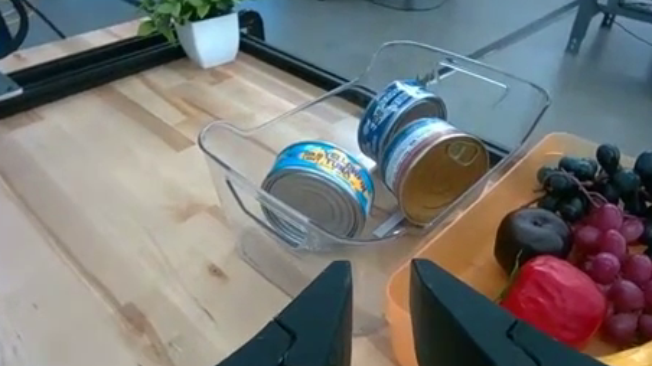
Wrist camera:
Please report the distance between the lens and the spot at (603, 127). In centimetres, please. 217.9
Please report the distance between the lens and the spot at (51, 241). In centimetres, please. 39.9
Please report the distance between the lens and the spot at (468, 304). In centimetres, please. 7.8
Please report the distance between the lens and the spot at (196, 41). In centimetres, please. 62.3
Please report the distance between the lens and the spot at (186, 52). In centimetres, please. 66.2
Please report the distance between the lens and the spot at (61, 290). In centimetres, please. 35.7
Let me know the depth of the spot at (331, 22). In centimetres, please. 317.1
